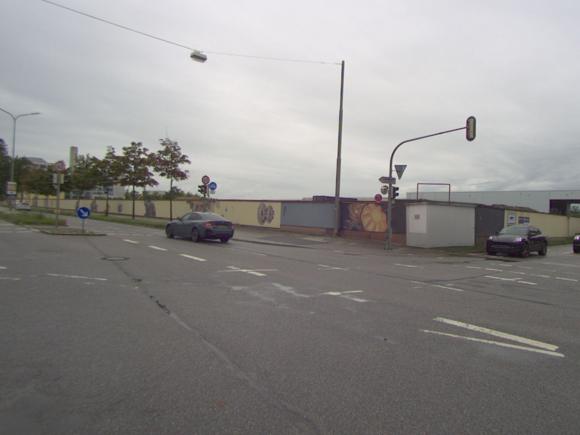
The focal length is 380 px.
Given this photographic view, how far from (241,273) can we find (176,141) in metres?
24.9

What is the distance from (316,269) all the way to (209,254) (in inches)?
169

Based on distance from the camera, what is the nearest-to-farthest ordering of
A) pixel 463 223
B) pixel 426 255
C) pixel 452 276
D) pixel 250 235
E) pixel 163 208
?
pixel 452 276, pixel 426 255, pixel 463 223, pixel 250 235, pixel 163 208

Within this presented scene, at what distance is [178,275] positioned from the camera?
8629 mm

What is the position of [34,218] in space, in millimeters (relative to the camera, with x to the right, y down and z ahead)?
(-16955, 61, 26666)

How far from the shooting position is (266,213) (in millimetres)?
31548

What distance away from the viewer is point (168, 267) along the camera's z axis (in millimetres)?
9712

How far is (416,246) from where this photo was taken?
20.9 m

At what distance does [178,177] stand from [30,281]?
2360 cm

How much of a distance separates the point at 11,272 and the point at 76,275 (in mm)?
1421

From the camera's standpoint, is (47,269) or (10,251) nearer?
(47,269)

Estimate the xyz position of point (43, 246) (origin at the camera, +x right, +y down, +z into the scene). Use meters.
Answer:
(-8.29, 0.92, 13.56)

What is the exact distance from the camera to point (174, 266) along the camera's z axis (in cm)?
1006

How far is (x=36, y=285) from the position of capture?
7.27m

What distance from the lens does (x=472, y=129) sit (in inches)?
653

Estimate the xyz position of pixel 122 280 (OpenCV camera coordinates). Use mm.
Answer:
(-3209, 1173, 7644)

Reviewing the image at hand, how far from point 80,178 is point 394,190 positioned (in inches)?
1930

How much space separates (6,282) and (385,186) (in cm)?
1578

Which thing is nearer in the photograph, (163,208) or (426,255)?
(426,255)

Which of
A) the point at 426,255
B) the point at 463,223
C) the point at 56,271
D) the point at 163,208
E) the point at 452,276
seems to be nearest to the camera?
the point at 56,271

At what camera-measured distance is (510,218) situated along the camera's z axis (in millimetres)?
25452

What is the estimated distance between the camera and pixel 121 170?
1460 inches

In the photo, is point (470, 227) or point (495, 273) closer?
point (495, 273)
